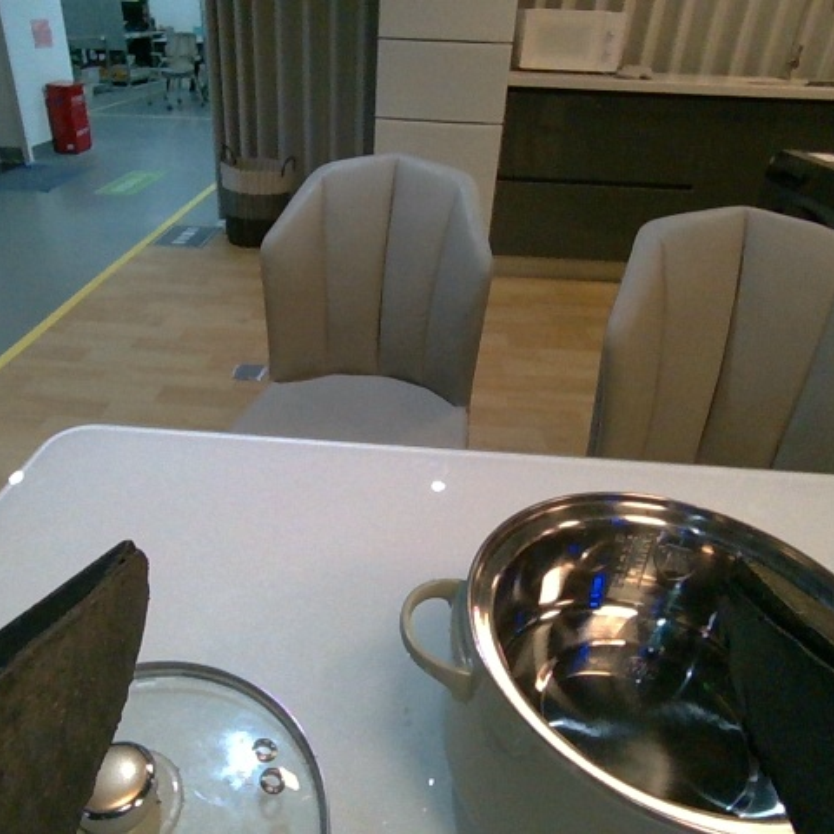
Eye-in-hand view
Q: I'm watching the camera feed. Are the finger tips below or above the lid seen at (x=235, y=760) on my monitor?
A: Above.
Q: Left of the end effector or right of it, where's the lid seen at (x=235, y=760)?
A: left
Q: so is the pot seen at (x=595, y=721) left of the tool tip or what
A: No.
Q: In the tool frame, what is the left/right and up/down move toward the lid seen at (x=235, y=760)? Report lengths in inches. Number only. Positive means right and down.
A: [-3.7, 13.6]
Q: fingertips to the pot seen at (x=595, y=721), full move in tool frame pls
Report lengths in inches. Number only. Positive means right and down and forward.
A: [5.4, 12.4, 8.3]
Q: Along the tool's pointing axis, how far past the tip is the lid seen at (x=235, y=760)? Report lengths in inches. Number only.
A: 8.1
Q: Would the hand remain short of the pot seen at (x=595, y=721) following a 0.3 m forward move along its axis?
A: No.
